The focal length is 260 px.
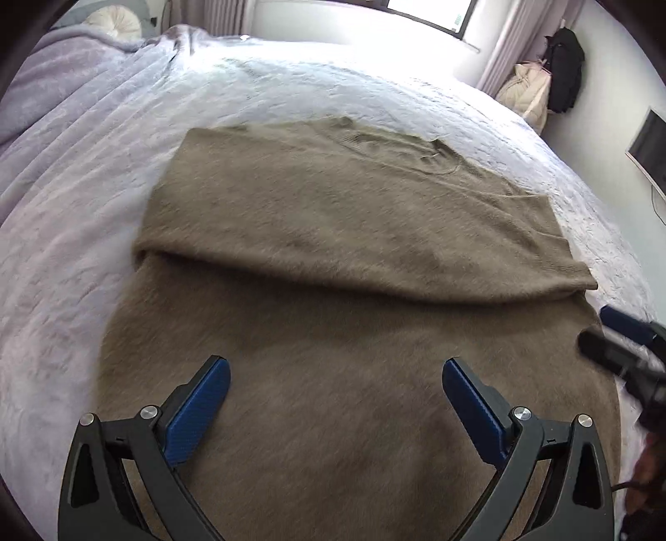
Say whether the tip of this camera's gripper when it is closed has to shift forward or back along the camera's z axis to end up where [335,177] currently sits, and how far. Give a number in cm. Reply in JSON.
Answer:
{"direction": "forward", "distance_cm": 3.7}

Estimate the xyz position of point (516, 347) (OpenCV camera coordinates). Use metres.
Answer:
(0.114, 0.039, 0.129)

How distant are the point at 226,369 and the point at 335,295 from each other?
0.203 ft

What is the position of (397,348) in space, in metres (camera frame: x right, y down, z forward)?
(0.030, 0.030, 0.118)

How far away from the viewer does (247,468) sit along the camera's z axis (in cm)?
7.6

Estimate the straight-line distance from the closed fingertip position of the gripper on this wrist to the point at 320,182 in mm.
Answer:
108

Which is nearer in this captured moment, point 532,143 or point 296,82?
point 296,82

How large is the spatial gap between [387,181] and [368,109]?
0.19 metres

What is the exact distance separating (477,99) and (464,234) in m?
0.86

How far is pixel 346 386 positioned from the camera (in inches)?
4.10

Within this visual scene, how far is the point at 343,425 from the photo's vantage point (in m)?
0.09

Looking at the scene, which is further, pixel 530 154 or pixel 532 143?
pixel 532 143

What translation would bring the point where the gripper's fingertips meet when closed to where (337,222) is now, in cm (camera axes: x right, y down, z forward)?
(0.2, -7.0, 0.9)

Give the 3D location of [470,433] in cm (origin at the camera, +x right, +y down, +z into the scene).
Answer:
(5.0, 5.4, 7.4)

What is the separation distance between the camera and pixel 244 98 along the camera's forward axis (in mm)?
258

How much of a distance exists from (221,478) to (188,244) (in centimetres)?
10.4

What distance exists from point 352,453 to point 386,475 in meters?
0.02

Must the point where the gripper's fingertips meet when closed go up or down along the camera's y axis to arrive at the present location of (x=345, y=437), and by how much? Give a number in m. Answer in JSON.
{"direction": "down", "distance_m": 0.026}

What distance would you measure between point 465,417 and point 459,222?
141 millimetres

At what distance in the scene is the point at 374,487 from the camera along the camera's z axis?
0.08 metres

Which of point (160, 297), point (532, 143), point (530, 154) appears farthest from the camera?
point (532, 143)

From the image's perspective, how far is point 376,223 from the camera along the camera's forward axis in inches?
5.72

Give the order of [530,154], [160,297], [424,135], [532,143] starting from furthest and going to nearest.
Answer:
[532,143] → [530,154] → [424,135] → [160,297]

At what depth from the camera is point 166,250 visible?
0.10 metres

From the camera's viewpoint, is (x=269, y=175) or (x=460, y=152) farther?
(x=460, y=152)

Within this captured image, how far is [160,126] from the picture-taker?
0.20 m

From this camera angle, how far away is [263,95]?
0.875ft
